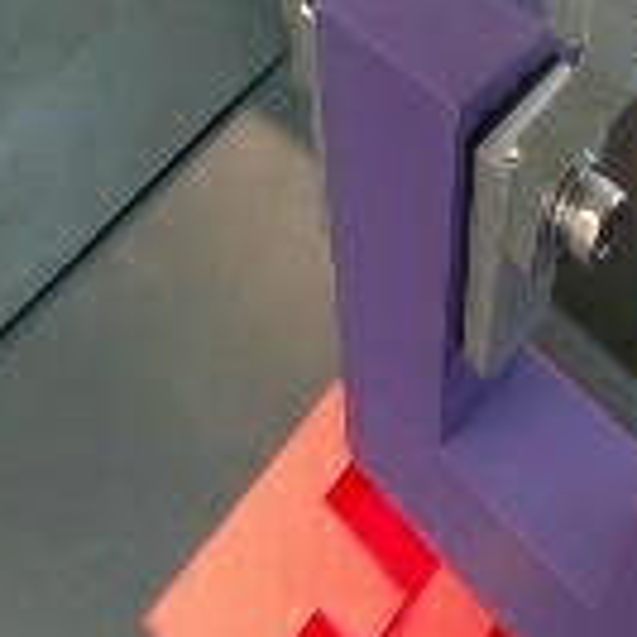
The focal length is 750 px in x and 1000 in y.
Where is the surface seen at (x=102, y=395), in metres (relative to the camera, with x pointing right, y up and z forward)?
(-0.141, -0.039, 0.506)

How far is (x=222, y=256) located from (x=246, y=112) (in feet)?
0.338

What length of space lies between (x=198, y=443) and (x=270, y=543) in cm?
10.7

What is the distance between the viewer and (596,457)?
0.515 ft

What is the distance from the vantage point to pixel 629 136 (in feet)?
1.368

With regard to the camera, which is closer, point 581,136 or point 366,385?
point 581,136

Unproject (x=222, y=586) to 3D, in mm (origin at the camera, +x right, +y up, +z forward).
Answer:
(-49, -104, 385)

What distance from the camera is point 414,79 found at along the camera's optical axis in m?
0.115

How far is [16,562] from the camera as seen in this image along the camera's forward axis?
1.517 feet

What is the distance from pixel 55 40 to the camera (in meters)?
0.549

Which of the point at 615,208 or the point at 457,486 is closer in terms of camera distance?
the point at 615,208

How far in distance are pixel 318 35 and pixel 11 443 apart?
429mm

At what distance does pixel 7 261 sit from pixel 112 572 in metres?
0.185

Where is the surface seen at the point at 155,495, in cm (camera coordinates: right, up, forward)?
(-10.1, -8.3, 47.1)

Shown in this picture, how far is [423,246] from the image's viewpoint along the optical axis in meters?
0.132

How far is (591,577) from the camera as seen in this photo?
145mm

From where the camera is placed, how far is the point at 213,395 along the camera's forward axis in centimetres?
49.6

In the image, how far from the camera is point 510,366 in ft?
0.563

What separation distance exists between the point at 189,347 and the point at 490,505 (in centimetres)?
37.9

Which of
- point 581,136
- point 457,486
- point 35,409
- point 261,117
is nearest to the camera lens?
point 581,136

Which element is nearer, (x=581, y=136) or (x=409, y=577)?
(x=581, y=136)

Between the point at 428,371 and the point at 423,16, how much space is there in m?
0.053

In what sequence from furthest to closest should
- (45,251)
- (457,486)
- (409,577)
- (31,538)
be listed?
(45,251)
(31,538)
(409,577)
(457,486)
